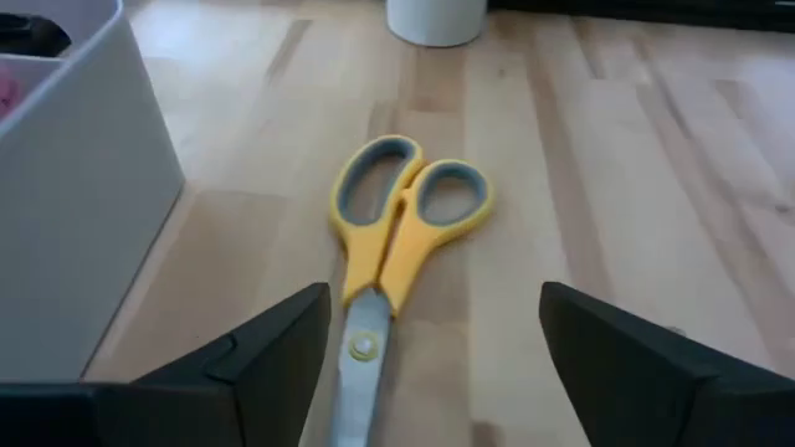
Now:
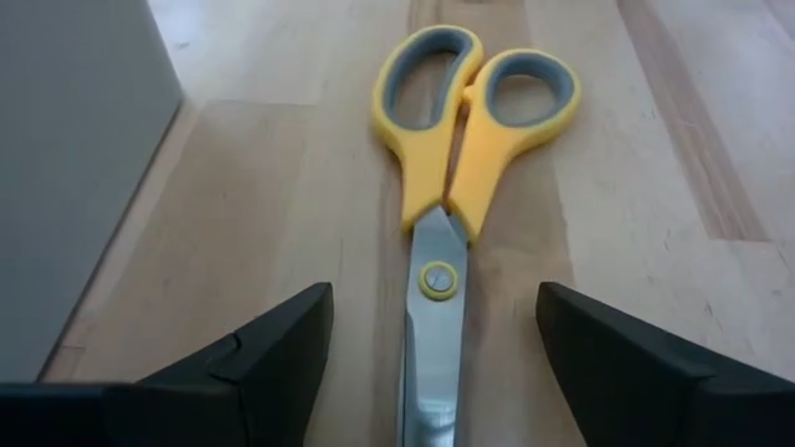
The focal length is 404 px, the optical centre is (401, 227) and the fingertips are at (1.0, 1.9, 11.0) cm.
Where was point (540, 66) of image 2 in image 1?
[465, 174]
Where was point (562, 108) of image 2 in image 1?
[475, 211]
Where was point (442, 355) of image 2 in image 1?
[361, 404]
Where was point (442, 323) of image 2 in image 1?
[363, 379]
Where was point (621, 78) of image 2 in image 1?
[530, 184]
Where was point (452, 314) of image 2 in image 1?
[371, 373]
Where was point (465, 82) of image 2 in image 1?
[404, 185]
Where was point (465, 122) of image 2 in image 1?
[400, 218]
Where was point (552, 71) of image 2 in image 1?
[473, 178]
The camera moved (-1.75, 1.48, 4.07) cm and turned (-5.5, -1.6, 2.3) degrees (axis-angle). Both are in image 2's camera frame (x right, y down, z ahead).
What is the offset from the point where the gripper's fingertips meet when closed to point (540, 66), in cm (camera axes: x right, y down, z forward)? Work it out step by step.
Same point in image 1: (465, 174)
Lens distortion: small
With the camera's turn undone = (465, 174) rotated by (5.5, 1.6, -2.3) degrees = (475, 131)
Parallax in x = 475 - 540 = -65 px
Pixels from centre = 475 - 401 = 74 px
Depth = (focal length * move right - pixels from centre * move ahead) / parallax = (404 * (-1.75) - 74 * 4.07) / (-65) = (-707 - 301.18) / (-65) = -1008.18 / (-65) = 15.5 cm
Right of the camera = (x - centre x) * depth / focal length = (540 - 401) * 15.5 / 404 = 5.3 cm
Down from the camera = (y - centre y) * depth / focal length = (66 - 227) * 15.5 / 404 = -6.2 cm
Offset = (right, down, depth) - fingertips = (5.3, -6.2, 15.5) - (1.0, 1.9, 11.0) = (4.3, -8.1, 4.5) cm
Would closing now pinch that exact spot? no
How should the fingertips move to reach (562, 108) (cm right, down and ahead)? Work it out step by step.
Same point in image 1: (475, 211)
Lens distortion: small
With the camera's turn undone = (475, 211) rotated by (5.5, 1.6, -2.3) degrees = (486, 168)
Parallax in x = 486 - 562 = -76 px
Pixels from centre = 486 - 401 = 85 px
Depth = (focal length * move right - pixels from centre * move ahead) / parallax = (404 * (-1.75) - 85 * 4.07) / (-76) = (-707 - 345.95) / (-76) = -1052.95 / (-76) = 13.9 cm
Right of the camera = (x - centre x) * depth / focal length = (562 - 401) * 13.9 / 404 = 5.5 cm
Down from the camera = (y - centre y) * depth / focal length = (108 - 227) * 13.9 / 404 = -4.1 cm
Offset = (right, down, depth) - fingertips = (5.5, -4.1, 13.9) - (1.0, 1.9, 11.0) = (4.5, -6.0, 2.9) cm
Would closing now pinch that exact spot? no
